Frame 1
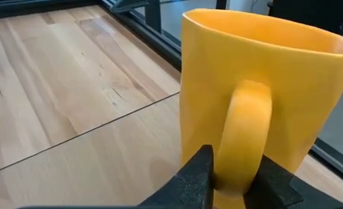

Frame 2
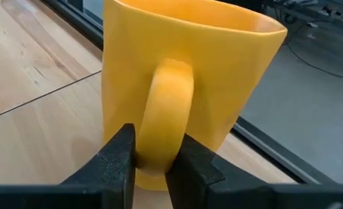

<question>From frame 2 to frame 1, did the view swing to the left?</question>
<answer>Yes</answer>
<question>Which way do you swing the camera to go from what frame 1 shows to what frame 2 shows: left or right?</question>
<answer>Right</answer>
